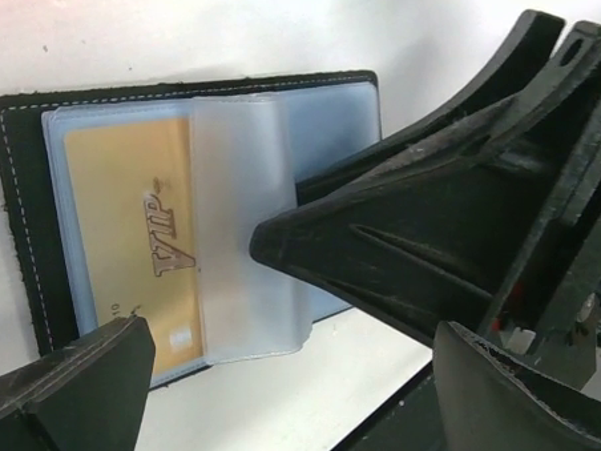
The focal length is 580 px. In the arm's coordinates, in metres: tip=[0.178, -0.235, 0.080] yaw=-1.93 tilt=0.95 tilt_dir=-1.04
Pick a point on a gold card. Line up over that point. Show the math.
Gold card: at (125, 158)
Where the gripper would land: (170, 284)
Gap right in the picture ≈ -0.014 m
Gap up in the picture ≈ 0.043 m
Picture right, in the arm's axes = (cos(yaw), sin(yaw)) = (cos(-1.93), sin(-1.93)) = (-0.352, -0.936)
Picture up, in the arm's axes = (-sin(yaw), cos(yaw)) = (0.936, -0.352)
Move = gap right × picture right + gap up × picture up = -0.014 × (-0.352, -0.936) + 0.043 × (0.936, -0.352) = (0.045, -0.002) m
New position = tip + move = (0.178, -0.235) + (0.045, -0.002) = (0.223, -0.237) m
Length of the move = √(0.045² + (-0.002)²) = 0.045 m
Lined up before moving (within 0.02 m)? 0.045 ≥ 0.02, so no
